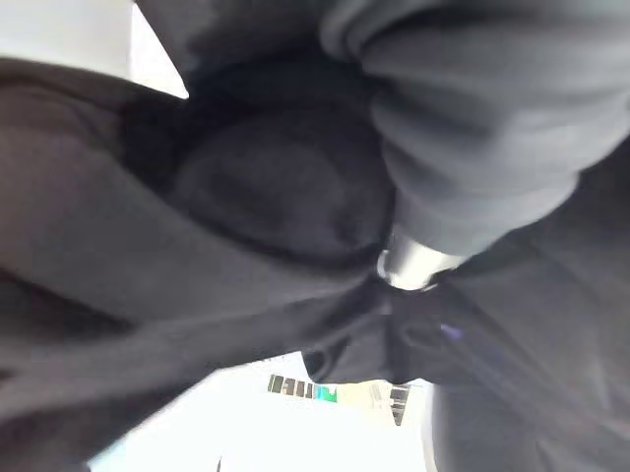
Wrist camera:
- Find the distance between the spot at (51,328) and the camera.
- 10.1 cm
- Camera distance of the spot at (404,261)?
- 8.5 cm
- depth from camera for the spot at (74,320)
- 10.7 cm
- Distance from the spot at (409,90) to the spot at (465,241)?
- 3.6 cm
